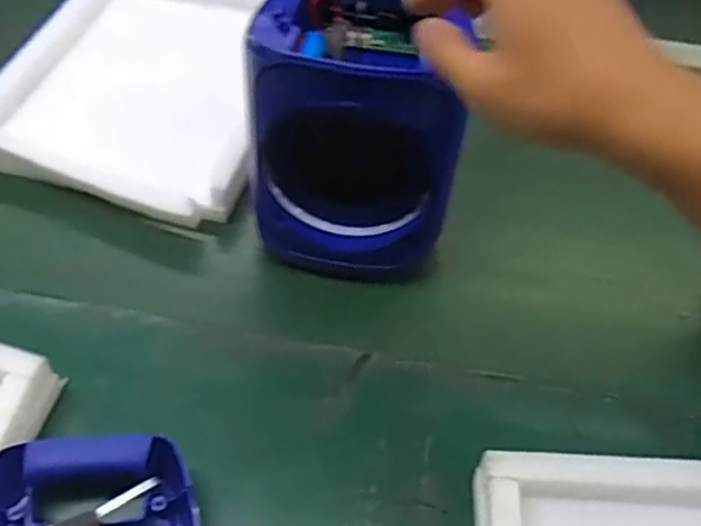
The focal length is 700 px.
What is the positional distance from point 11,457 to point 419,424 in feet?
0.98

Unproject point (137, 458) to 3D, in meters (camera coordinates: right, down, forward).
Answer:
(-0.152, 0.139, 0.489)

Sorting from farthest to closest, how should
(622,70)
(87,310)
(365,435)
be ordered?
(87,310), (365,435), (622,70)

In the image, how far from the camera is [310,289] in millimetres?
704

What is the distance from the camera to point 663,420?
1.838 feet

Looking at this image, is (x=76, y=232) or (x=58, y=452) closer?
(x=58, y=452)

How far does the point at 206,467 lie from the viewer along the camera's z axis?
20.89 inches

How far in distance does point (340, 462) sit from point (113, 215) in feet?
1.16

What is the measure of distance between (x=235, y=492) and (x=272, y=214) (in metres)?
0.24

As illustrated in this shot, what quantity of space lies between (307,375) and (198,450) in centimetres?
10.5

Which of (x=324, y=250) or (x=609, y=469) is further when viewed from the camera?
(x=324, y=250)

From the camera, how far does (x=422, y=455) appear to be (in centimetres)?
53.5

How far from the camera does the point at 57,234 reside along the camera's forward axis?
688 mm

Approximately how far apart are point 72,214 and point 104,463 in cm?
30.9

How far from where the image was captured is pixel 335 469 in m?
0.53

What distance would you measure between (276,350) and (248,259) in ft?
0.47

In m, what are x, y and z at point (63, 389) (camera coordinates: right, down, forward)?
(-0.229, 0.101, 0.550)

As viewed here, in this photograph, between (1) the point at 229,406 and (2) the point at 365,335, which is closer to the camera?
(1) the point at 229,406

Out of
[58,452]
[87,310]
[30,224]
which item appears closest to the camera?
[58,452]

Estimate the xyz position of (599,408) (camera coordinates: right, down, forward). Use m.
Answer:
(0.205, 0.120, 0.572)

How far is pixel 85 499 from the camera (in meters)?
0.50

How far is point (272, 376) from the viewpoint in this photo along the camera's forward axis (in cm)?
57.6

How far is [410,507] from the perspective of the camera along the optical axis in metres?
0.51
